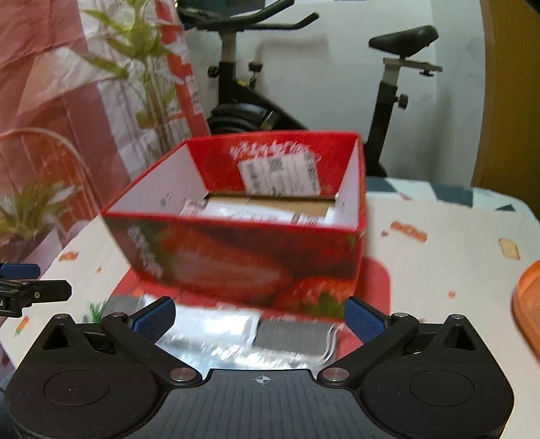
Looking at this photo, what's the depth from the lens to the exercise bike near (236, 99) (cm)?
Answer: The camera is 92.9cm from the exercise bike near (236, 99).
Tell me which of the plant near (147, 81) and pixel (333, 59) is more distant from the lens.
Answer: Pixel (333, 59), it's more distant.
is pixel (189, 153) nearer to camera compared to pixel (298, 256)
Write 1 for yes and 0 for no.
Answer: 0
